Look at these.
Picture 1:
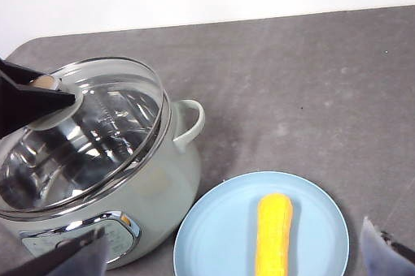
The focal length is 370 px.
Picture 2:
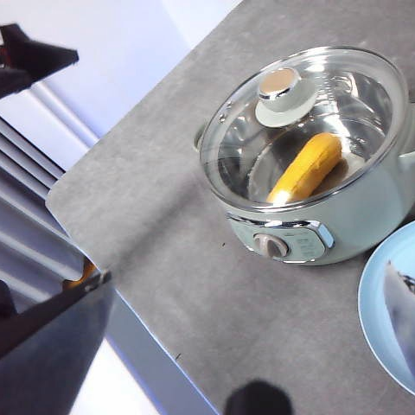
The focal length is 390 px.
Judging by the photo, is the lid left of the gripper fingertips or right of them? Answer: right
